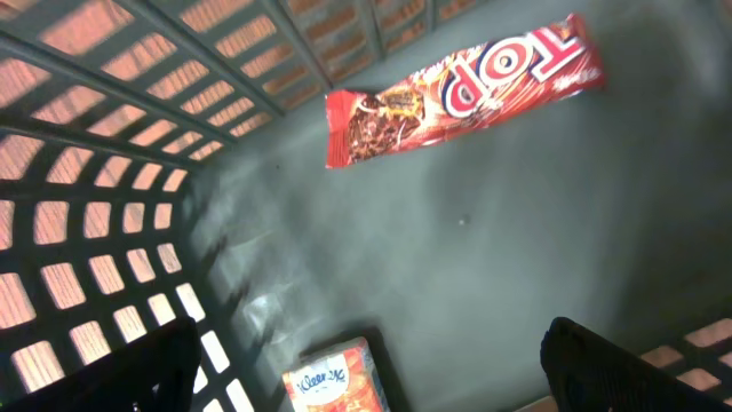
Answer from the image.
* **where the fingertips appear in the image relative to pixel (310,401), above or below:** above
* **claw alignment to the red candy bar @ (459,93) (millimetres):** 56 right / 34 up
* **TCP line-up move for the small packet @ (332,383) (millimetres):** 21 left / 124 down
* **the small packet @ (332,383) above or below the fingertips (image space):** below
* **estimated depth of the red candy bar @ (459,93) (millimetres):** 226
